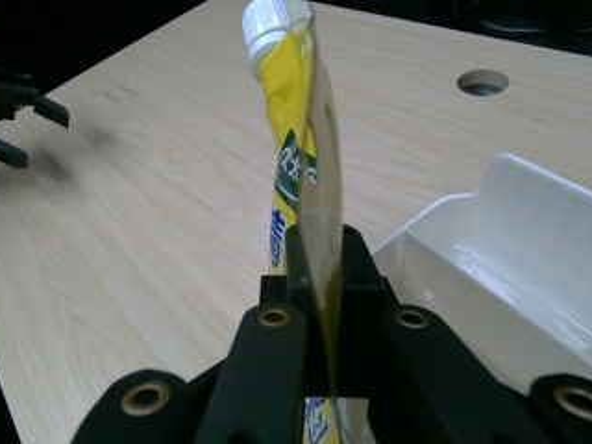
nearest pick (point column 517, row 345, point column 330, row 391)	Point column 330, row 391
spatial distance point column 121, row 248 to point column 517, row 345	327 millimetres
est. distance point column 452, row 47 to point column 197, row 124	315 millimetres
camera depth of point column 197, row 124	480 millimetres
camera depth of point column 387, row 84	455 millimetres
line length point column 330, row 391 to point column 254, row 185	326 millimetres
